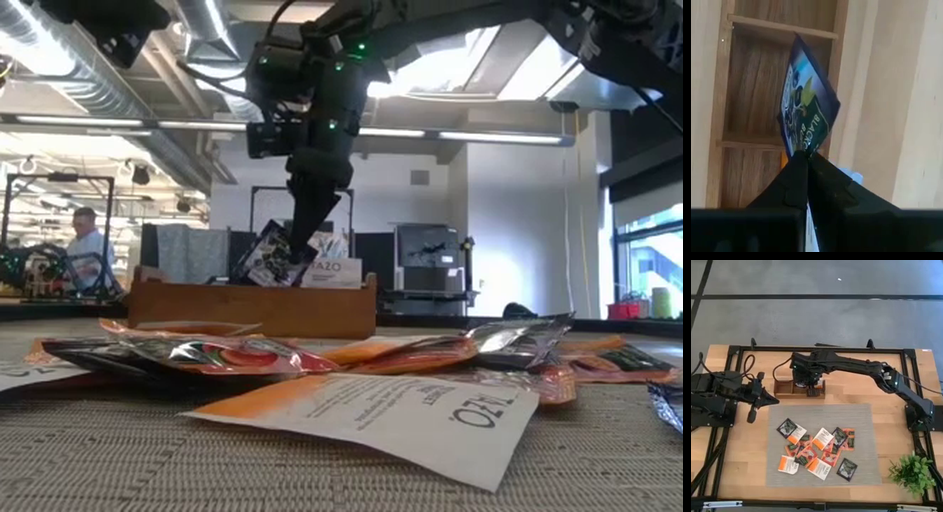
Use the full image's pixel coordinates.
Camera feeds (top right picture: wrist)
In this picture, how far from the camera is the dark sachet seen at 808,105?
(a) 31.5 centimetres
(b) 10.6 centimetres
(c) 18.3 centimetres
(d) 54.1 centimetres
(b) 10.6 centimetres

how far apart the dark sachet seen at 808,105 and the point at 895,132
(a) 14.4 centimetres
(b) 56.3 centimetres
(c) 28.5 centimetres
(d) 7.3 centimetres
(a) 14.4 centimetres

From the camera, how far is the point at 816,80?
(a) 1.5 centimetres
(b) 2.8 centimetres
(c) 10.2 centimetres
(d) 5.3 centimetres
(c) 10.2 centimetres

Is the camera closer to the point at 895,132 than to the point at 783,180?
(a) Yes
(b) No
(b) No

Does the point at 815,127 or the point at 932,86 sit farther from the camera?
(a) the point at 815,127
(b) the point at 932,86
(b) the point at 932,86

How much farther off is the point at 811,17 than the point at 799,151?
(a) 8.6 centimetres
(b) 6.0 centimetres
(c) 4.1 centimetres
(a) 8.6 centimetres

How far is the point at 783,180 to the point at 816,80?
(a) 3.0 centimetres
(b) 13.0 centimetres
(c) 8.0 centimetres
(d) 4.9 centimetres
(d) 4.9 centimetres

